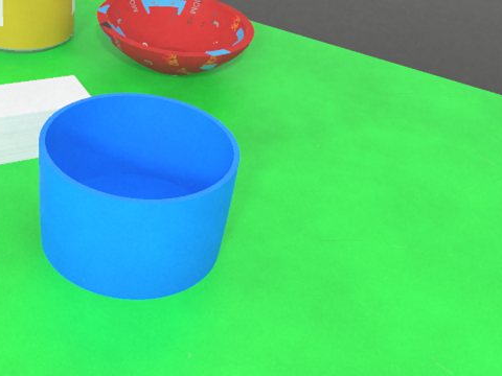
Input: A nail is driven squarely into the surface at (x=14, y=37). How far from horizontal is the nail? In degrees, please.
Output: 0°
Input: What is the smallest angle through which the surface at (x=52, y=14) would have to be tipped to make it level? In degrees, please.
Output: 90°
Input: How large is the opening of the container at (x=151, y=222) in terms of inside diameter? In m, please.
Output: 0.071 m
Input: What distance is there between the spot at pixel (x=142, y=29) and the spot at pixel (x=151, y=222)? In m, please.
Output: 0.225 m
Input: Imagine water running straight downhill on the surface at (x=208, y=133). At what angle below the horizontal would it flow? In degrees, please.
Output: 90°
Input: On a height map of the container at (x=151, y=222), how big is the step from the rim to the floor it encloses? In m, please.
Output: 0.040 m
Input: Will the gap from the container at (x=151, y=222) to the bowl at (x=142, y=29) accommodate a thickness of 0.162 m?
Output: Nope
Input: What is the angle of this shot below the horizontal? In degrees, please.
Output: 35°
